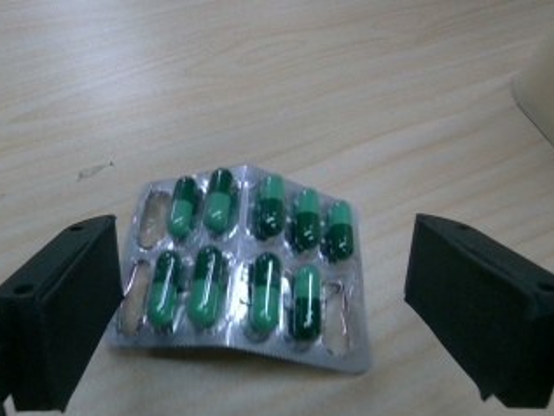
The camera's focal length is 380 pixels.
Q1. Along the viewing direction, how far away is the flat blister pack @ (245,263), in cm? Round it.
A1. Its depth is about 10 centimeters.

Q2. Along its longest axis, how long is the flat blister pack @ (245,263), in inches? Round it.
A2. 3 inches, roughly.

